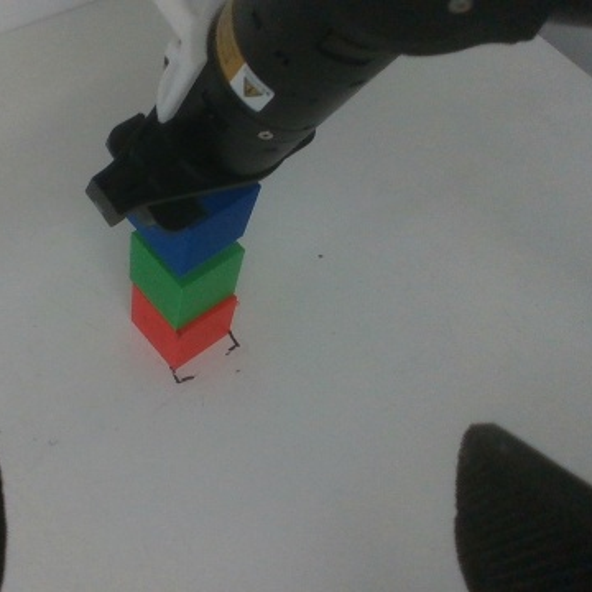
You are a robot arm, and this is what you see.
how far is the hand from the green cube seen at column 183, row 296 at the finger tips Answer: Roughly 316 mm
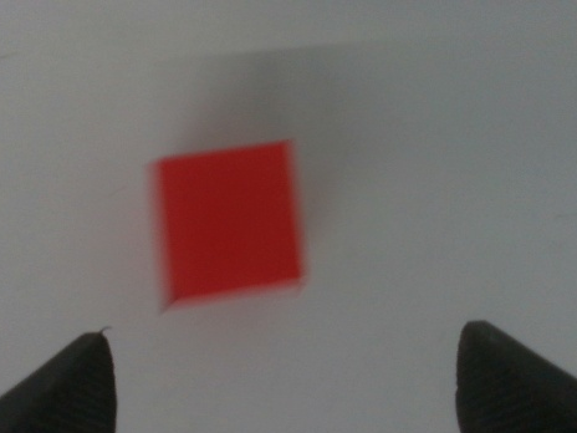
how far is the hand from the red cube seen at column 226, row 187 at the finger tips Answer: Roughly 93 mm
